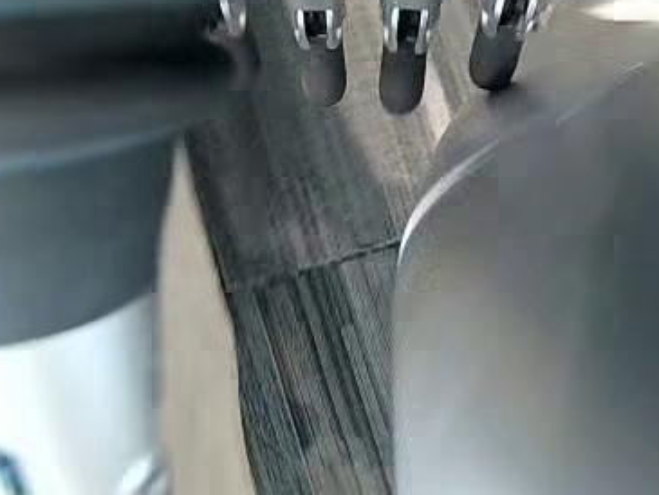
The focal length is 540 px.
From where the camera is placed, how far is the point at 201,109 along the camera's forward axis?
64mm

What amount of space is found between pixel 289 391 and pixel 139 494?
0.673 metres

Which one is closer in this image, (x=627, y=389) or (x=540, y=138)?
(x=627, y=389)

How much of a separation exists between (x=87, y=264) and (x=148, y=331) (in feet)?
0.065

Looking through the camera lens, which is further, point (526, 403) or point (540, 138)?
point (540, 138)

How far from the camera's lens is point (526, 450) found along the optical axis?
0.250 feet

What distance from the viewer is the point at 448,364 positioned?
9.6 centimetres

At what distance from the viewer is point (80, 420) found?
0.291ft

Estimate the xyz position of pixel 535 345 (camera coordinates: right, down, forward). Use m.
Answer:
(0.033, 0.016, 0.086)

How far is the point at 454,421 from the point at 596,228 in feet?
0.136

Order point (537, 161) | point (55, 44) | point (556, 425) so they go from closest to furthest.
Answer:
point (55, 44) < point (556, 425) < point (537, 161)

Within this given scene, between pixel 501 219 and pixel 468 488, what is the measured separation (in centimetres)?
5.4

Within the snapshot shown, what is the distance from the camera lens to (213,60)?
6.3 centimetres

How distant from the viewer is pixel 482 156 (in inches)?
5.22

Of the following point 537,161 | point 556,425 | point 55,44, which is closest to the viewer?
point 55,44

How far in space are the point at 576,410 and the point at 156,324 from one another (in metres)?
0.065

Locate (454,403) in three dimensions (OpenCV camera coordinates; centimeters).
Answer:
(2.1, 2.6, 9.1)

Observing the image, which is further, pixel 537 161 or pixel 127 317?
pixel 537 161

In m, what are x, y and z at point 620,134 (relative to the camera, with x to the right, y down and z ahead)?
(0.058, -0.023, 0.104)

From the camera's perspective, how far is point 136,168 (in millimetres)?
66

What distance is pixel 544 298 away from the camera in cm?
9.1

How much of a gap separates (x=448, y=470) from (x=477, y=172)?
0.071 meters

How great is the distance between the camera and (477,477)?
3.16 inches
